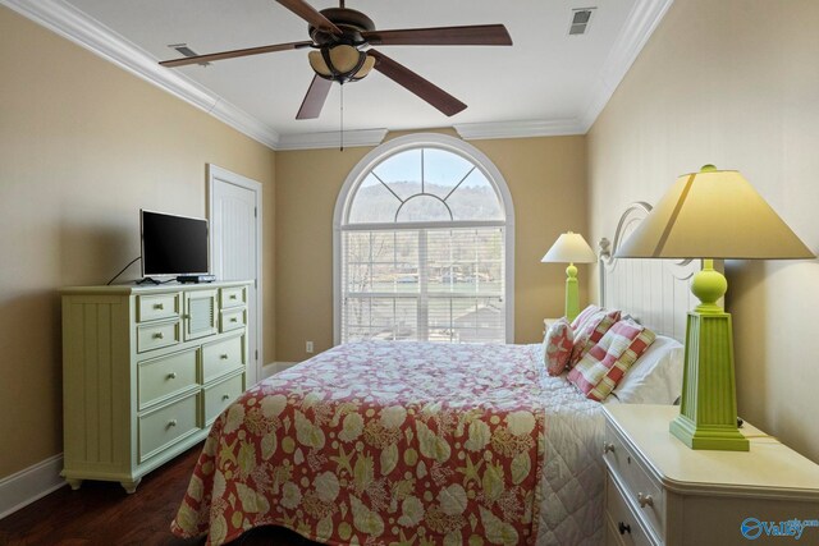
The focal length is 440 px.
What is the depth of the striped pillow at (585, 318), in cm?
278.5
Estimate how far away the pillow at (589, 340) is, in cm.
234.0
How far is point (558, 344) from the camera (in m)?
2.318
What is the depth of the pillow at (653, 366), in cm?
173.8
